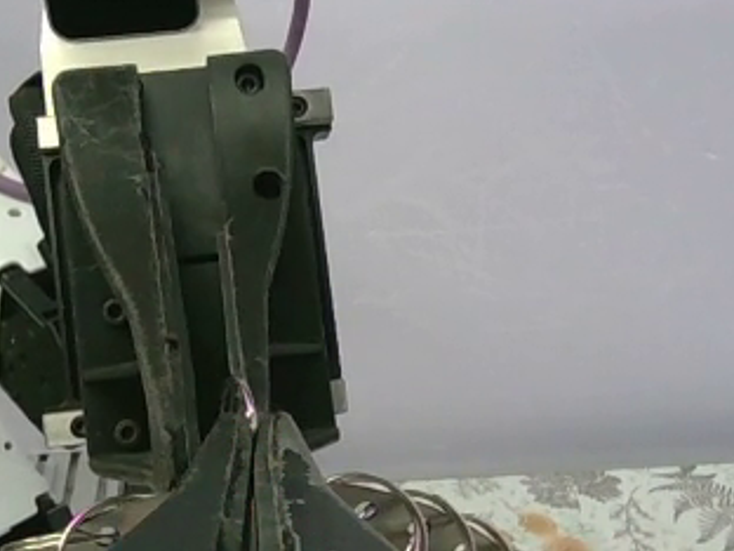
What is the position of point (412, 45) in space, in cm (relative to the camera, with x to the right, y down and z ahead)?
(3.5, -18.4, 76.0)

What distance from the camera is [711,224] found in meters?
0.868

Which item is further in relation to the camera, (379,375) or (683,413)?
(683,413)

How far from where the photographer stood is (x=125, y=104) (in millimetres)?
219

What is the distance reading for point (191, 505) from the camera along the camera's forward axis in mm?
100

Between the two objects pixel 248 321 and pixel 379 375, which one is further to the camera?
pixel 379 375

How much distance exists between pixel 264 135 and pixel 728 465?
0.777 meters

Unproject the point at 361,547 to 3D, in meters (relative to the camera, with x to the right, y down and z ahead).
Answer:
(-0.001, 0.027, 0.090)

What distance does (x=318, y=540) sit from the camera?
3.59 inches

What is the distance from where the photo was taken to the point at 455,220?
0.821 metres

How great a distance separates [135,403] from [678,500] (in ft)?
2.326

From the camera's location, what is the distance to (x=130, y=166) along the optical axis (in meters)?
0.211

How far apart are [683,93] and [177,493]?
2.587 ft

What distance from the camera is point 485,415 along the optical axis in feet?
2.956

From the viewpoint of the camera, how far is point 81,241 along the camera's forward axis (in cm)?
22.3

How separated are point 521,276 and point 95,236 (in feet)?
2.233

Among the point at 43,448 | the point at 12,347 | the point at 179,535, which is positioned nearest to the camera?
the point at 179,535

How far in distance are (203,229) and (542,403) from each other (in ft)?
2.415

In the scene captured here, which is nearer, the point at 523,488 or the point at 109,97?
the point at 109,97

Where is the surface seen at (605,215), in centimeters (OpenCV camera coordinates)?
(20.9, -5.2, 84.6)

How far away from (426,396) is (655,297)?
229mm

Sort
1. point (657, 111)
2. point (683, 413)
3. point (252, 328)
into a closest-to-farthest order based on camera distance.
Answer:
point (252, 328), point (657, 111), point (683, 413)

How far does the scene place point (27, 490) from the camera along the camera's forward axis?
511 mm
